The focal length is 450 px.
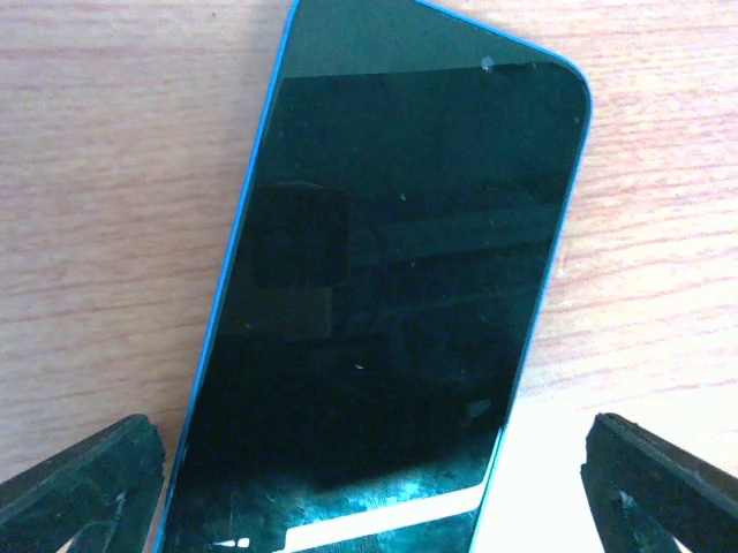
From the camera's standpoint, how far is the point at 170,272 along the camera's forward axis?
0.10 m

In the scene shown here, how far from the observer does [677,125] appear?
121 mm

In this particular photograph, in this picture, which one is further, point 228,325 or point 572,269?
point 572,269

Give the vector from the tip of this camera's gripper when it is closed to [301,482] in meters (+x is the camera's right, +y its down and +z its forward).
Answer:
(-0.016, 0.011, 0.005)

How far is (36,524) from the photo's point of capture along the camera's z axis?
61mm

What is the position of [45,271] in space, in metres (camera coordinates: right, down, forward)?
(-0.065, -0.001, 0.091)

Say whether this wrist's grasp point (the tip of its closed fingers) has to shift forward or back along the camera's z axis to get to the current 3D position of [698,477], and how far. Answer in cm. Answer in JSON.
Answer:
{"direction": "back", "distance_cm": 3.1}

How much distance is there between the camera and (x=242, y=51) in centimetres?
9.6

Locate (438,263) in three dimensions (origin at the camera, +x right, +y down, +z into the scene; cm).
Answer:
(1.7, -0.3, 10.5)

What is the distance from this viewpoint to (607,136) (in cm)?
11.6

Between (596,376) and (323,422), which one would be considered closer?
(323,422)

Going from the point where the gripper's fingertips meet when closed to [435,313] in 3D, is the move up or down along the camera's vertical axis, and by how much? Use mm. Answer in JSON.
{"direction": "up", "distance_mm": 26}

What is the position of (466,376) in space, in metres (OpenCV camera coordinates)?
(0.024, 0.024, 0.108)

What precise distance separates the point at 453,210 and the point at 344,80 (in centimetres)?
3.8

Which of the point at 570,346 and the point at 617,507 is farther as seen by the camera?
the point at 570,346

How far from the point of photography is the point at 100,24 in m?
0.09

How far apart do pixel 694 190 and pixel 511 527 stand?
10.5 cm

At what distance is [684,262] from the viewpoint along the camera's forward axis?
12.5 centimetres

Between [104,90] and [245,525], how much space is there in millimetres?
97

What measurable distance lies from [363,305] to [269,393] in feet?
0.09

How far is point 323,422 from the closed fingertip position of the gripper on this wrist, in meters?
0.01

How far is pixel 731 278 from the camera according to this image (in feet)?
0.42

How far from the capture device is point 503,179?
107mm

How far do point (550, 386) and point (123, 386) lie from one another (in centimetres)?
10.3

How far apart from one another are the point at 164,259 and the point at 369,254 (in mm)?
44
